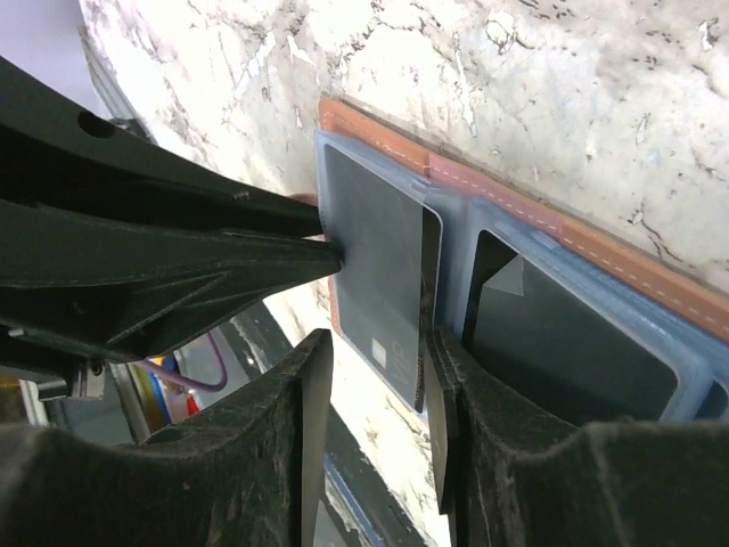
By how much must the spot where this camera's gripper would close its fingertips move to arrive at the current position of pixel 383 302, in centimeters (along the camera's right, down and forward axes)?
(0.2, -1.0, 1.6)

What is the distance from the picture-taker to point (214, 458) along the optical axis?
5.5cm

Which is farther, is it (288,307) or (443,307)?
(288,307)

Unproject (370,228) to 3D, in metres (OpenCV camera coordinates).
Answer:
(0.002, -0.014, 0.153)

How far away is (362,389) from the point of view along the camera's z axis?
0.759ft

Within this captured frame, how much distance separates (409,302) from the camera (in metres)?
0.151

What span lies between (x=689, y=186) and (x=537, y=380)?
0.055m

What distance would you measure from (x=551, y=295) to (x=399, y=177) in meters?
0.053

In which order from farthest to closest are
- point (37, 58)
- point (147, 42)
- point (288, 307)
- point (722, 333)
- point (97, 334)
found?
point (37, 58)
point (147, 42)
point (288, 307)
point (97, 334)
point (722, 333)

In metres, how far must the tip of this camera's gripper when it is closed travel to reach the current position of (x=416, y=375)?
0.027

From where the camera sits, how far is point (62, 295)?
0.145 metres

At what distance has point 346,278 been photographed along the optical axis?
0.597 feet

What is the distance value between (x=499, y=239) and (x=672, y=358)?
0.043 metres

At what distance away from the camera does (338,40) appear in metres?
0.155

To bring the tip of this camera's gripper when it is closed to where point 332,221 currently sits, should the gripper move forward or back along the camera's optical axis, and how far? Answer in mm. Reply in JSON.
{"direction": "forward", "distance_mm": 24}

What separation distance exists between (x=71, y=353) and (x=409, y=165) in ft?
0.417

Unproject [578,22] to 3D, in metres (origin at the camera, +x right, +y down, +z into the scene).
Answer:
(0.039, -0.046, 0.087)

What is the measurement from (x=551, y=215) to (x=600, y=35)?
35 millimetres

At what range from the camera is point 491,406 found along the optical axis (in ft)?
0.277

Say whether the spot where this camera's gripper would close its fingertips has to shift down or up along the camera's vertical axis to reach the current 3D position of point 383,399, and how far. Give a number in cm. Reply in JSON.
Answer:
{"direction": "down", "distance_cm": 3.6}

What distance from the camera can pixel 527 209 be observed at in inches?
4.21

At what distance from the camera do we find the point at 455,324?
0.440ft

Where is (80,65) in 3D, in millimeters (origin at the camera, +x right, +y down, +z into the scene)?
(-346, -254, 627)

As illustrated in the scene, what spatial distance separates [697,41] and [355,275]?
12.2cm

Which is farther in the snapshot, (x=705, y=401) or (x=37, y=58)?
(x=37, y=58)

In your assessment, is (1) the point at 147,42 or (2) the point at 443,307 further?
(1) the point at 147,42

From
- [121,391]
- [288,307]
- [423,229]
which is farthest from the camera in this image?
[121,391]
